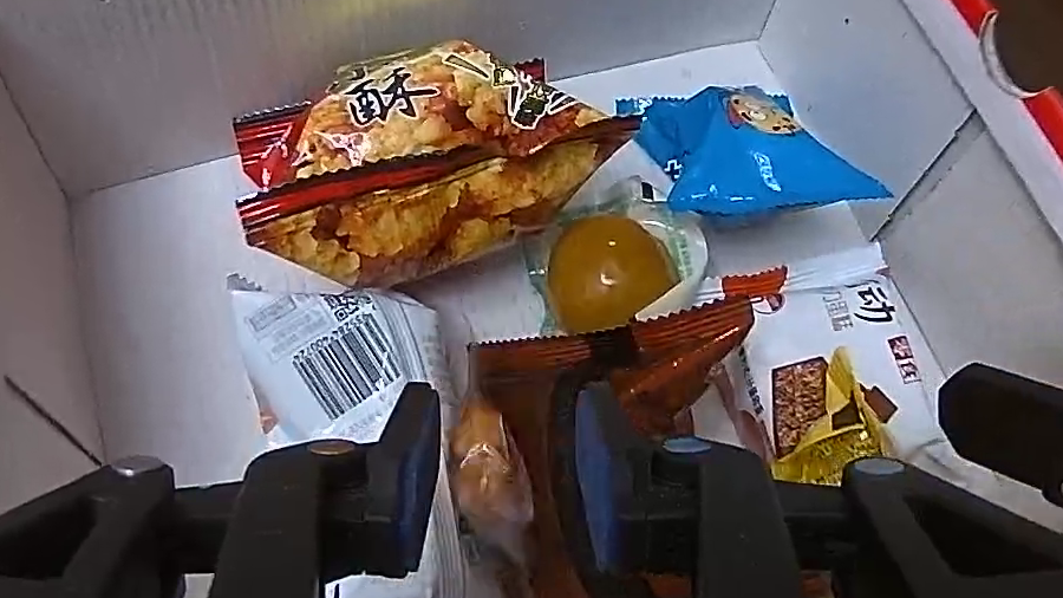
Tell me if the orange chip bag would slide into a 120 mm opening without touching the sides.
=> yes
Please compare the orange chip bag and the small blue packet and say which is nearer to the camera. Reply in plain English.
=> Closer: the orange chip bag
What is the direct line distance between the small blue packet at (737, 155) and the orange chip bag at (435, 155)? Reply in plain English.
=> Close to 96 mm.
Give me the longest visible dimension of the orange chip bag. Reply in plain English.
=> Around 94 mm long.
